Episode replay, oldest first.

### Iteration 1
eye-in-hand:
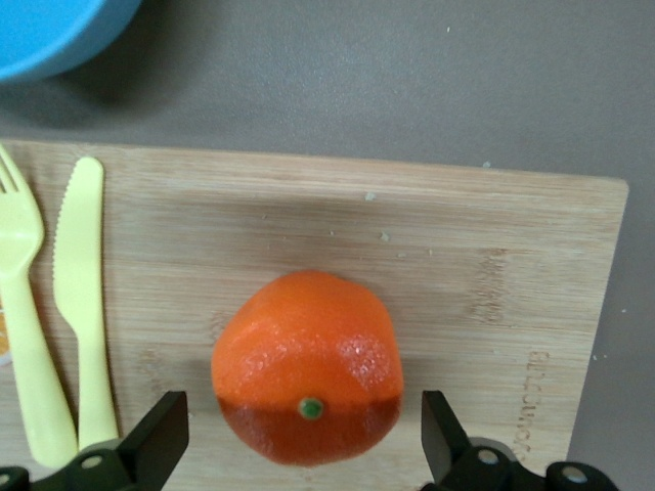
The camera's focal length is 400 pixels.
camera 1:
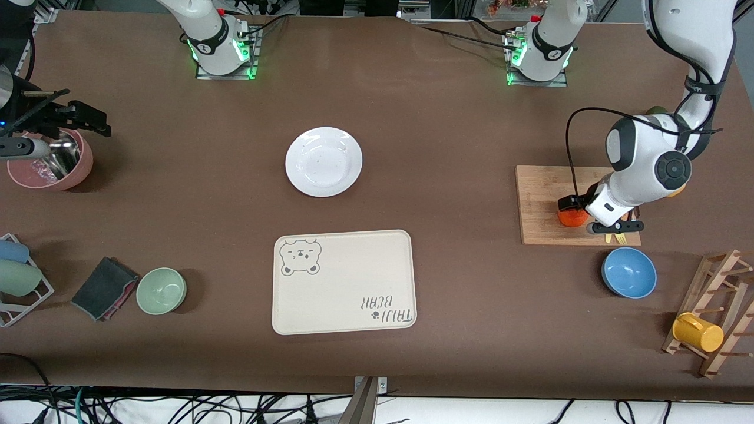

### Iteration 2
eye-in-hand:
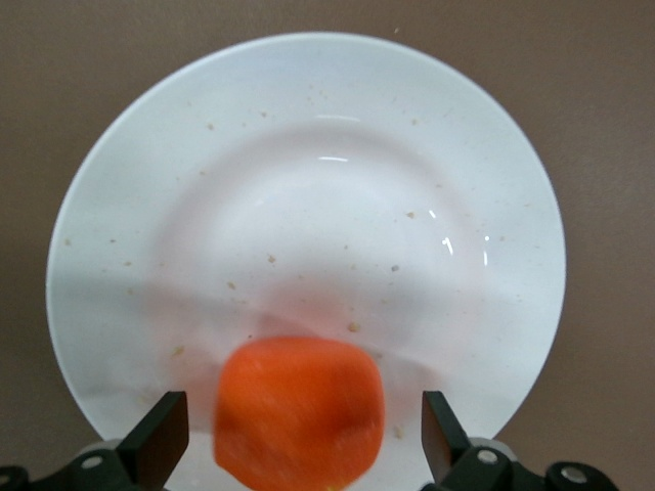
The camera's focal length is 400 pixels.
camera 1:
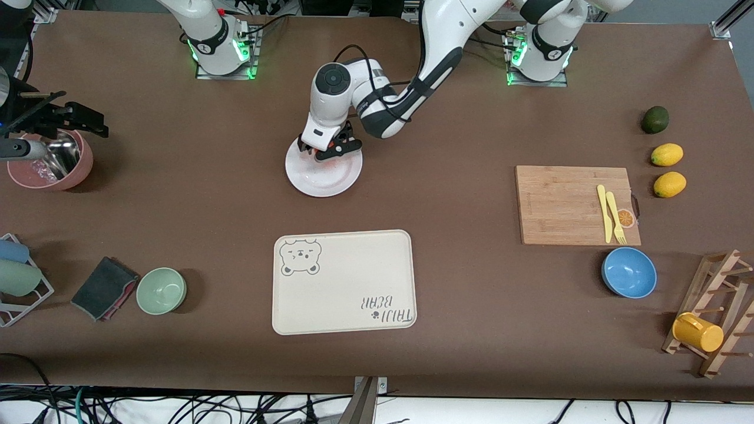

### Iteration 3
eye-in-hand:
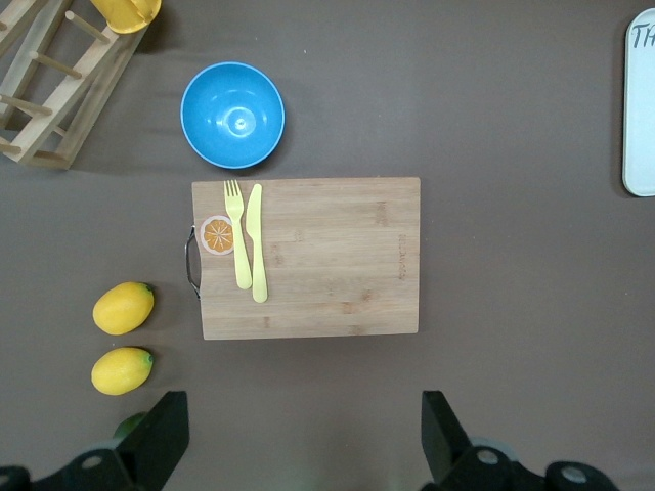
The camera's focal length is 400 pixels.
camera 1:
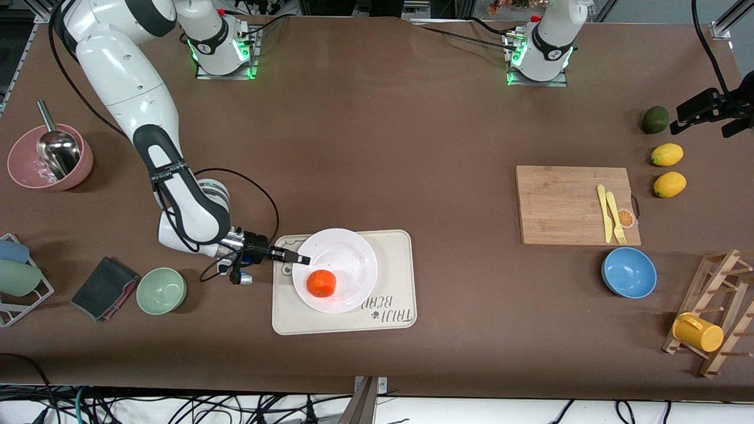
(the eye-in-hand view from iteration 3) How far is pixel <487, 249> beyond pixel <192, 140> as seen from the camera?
9.1cm
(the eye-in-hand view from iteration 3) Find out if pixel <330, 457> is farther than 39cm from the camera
yes
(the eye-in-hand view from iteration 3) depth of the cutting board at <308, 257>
58.4cm
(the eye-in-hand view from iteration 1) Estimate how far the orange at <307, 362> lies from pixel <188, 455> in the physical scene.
11.8cm
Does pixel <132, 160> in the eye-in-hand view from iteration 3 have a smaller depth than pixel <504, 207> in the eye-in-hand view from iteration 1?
no
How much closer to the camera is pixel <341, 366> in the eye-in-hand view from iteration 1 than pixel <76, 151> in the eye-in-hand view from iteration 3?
42.4cm
